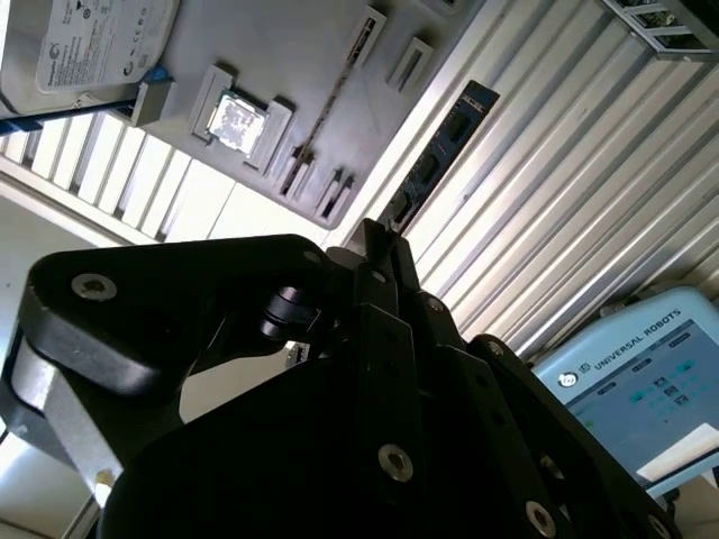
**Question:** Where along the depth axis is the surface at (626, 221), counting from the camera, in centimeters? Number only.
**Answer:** 36.2

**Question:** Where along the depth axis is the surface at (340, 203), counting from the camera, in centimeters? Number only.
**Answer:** 36.1

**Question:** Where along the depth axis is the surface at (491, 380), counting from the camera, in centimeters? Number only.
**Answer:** 9.5

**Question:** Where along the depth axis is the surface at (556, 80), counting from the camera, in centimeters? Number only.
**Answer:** 31.6

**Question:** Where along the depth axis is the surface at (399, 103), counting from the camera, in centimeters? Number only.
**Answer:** 32.4

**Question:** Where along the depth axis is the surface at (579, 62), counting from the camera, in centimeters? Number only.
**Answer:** 31.0

